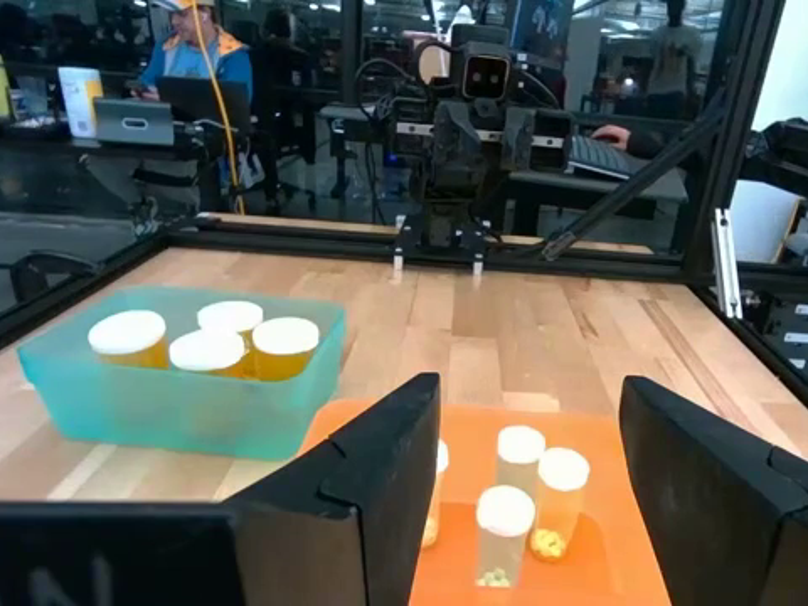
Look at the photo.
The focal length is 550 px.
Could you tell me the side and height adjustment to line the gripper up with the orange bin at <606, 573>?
right 6.1 cm and down 19.4 cm
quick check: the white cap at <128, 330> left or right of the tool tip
left
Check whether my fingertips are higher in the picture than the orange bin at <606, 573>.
yes
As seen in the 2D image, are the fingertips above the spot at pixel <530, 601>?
yes
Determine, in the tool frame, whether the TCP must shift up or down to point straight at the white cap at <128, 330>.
down
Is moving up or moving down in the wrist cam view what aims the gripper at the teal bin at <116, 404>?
down
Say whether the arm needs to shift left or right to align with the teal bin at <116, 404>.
left
